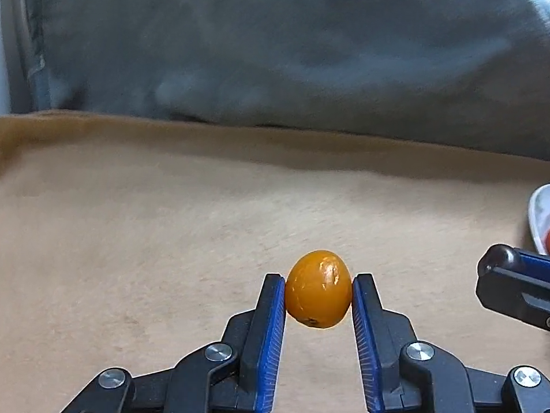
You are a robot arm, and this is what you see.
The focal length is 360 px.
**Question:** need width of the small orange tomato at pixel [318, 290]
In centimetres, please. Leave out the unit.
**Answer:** 2.2

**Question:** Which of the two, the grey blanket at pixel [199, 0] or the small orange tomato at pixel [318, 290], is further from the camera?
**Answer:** grey blanket

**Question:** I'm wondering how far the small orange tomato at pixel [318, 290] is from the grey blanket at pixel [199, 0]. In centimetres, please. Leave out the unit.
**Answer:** 21.0

